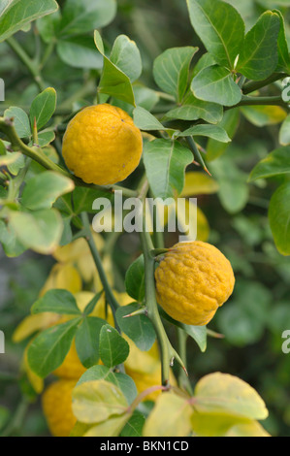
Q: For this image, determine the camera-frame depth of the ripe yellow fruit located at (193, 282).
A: 38.7 centimeters
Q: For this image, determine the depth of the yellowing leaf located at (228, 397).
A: 31.9 centimeters
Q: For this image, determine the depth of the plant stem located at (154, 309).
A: 39.0 centimeters
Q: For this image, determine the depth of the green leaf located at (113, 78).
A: 37.8 centimeters
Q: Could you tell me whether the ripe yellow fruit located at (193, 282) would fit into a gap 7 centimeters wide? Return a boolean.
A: True
